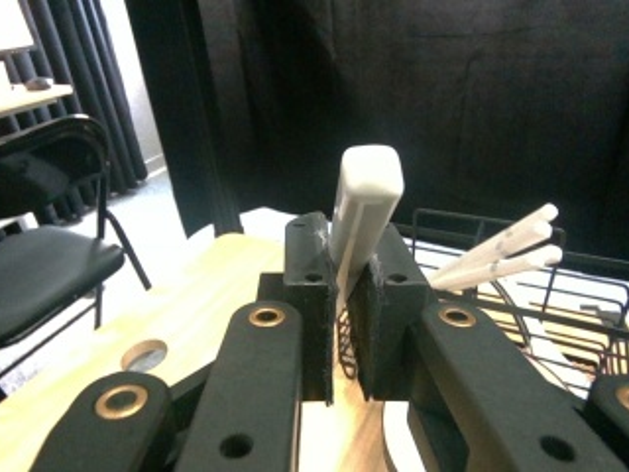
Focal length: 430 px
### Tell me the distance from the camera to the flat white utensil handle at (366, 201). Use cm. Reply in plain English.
7.1 cm, roughly.

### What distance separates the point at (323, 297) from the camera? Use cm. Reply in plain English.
The point at (323, 297) sits about 8.0 cm away.

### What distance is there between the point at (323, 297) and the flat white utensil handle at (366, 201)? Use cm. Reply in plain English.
Around 2.1 cm.

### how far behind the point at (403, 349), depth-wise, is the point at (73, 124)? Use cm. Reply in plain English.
74.3 cm farther.

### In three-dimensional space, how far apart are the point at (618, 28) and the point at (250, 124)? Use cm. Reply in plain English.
Roughly 108.3 cm.

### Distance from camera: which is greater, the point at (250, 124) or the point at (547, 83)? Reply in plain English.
The point at (250, 124).

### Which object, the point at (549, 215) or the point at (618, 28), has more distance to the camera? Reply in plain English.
The point at (618, 28).

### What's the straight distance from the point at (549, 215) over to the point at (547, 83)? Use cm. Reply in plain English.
Estimated: 101.0 cm.

